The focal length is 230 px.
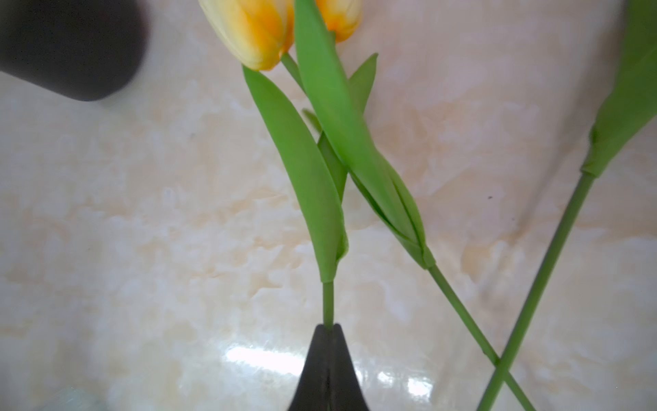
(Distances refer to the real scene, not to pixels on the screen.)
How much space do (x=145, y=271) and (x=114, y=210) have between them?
0.188 feet

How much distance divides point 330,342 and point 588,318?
0.483 ft

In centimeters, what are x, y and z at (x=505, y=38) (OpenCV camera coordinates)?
(10.1, -8.8, 12.9)

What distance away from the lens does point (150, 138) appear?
187mm

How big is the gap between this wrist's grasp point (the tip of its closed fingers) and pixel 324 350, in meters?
0.018

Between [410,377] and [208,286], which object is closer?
[410,377]

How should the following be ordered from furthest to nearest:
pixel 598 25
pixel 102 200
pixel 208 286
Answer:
1. pixel 102 200
2. pixel 208 286
3. pixel 598 25

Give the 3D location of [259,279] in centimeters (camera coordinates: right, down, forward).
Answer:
(-4.9, 5.0, 16.8)

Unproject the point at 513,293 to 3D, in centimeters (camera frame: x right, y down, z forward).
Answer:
(10.7, 4.6, 13.2)

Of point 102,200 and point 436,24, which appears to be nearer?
point 436,24

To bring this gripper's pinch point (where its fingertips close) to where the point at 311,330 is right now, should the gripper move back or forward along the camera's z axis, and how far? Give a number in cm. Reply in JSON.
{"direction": "forward", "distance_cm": 6.6}

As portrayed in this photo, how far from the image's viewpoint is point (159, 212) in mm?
187

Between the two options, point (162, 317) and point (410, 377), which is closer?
point (410, 377)

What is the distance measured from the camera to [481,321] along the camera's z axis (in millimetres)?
136

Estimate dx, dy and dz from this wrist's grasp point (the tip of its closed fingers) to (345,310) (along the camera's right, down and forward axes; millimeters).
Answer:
(14, 15, 60)

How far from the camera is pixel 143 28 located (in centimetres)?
18.3

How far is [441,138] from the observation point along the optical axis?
0.454ft

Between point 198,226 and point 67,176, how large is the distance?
145 mm

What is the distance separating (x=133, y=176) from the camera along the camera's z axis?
0.629ft

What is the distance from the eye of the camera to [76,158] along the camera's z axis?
206mm

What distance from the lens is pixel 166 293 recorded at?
7.37 inches

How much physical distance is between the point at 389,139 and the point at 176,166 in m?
0.163

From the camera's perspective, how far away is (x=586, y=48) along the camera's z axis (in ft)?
0.397

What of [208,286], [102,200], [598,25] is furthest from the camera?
[102,200]

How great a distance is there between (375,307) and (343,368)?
8.6 cm

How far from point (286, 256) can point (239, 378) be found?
9.7 centimetres

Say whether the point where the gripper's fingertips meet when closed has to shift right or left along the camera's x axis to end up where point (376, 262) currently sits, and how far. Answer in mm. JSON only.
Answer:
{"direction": "right", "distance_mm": 33}
